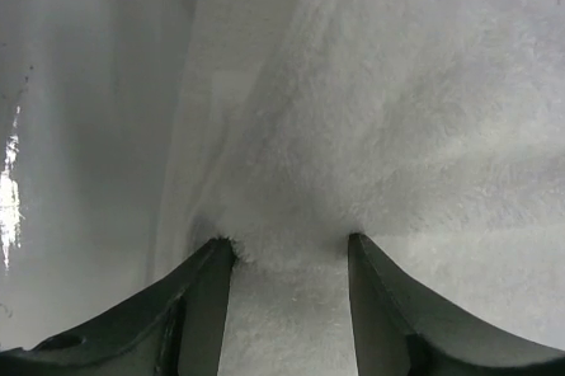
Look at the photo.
Operator: which way to nudge the arm for the white towel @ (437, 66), left or right
Robot: right
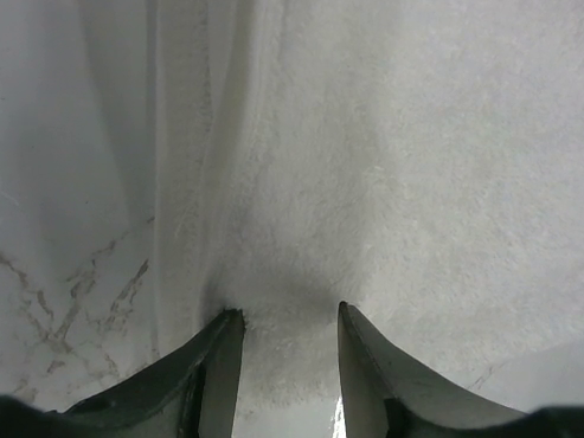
Operator: which way to nudge the arm for the white towel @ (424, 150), left or right
Robot: right
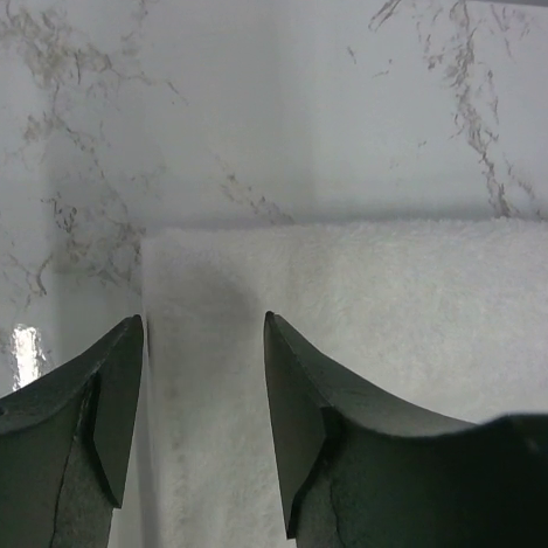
Operator: which way to nudge the arm for the white towel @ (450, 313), left or right
Robot: right
